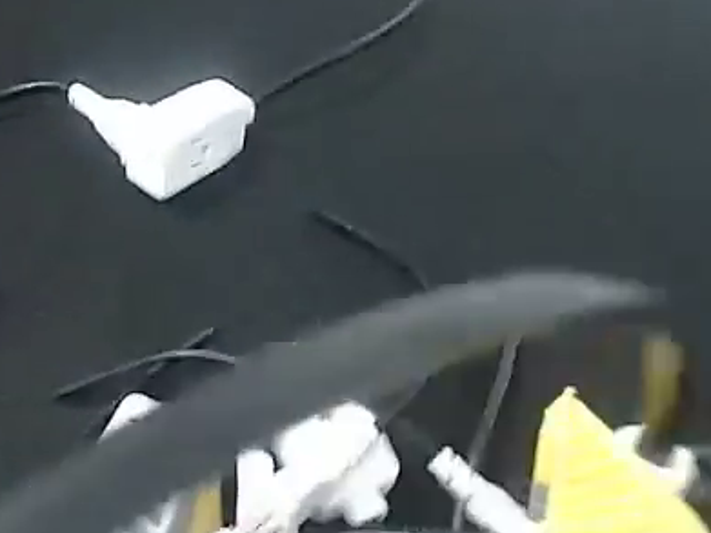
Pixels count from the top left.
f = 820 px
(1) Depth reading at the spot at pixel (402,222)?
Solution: Roughly 334 mm.
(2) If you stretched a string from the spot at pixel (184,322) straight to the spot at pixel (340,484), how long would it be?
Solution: They're about 83 mm apart.
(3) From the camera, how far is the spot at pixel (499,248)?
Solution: 336 mm.
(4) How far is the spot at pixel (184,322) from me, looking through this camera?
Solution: The camera is 286 mm from the spot at pixel (184,322).
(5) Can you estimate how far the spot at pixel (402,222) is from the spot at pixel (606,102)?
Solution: Around 134 mm, point to point.
